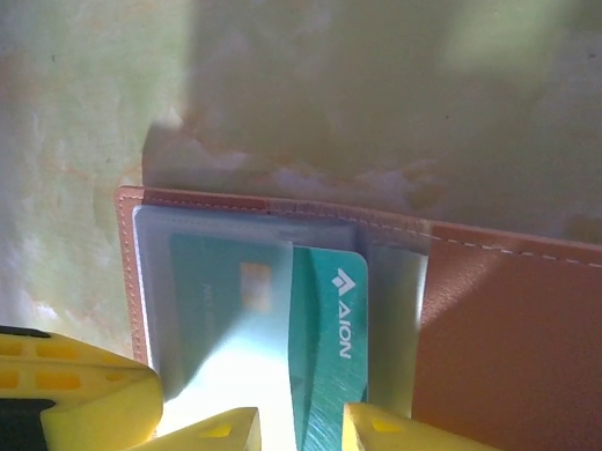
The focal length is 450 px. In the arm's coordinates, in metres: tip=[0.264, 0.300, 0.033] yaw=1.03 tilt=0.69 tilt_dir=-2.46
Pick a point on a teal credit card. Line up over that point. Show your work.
Teal credit card: at (328, 339)
Going straight down, the gripper lands at: (318, 414)
Gap right in the image ≈ 0.003 m
Gap up in the image ≈ 0.018 m
Image right, in the arm's axes = (cos(yaw), sin(yaw)) = (cos(1.03), sin(1.03)) = (0.515, 0.857)
Image up, in the arm's axes = (-sin(yaw), cos(yaw)) = (-0.857, 0.515)
Move = gap right × image right + gap up × image up = 0.003 × (0.515, 0.857) + 0.018 × (-0.857, 0.515) = (-0.014, 0.012) m
Target = tip + move = (0.264, 0.300) + (-0.014, 0.012) = (0.250, 0.312) m
Length of the move = √((-0.014)² + 0.012²) = 0.018 m
Already lined up (within 0.02 m)? 0.018 < 0.02, so yes
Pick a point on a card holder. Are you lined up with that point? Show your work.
Card holder: at (538, 356)
Going straight down, the gripper lands at: (318, 414)
Gap right in the image ≈ 0.039 m
Gap up in the image ≈ 0.018 m
Image right, in the arm's axes = (cos(yaw), sin(yaw)) = (cos(1.03), sin(1.03)) = (0.515, 0.857)
Image up, in the arm's axes = (-sin(yaw), cos(yaw)) = (-0.857, 0.515)
Move = gap right × image right + gap up × image up = 0.039 × (0.515, 0.857) + 0.018 × (-0.857, 0.515) = (0.005, 0.043) m
Target = tip + move = (0.264, 0.300) + (0.005, 0.043) = (0.269, 0.343) m
Length of the move = √(0.005² + 0.043²) = 0.043 m
Lined up (within 0.02 m)? 0.043 ≥ 0.02, so no
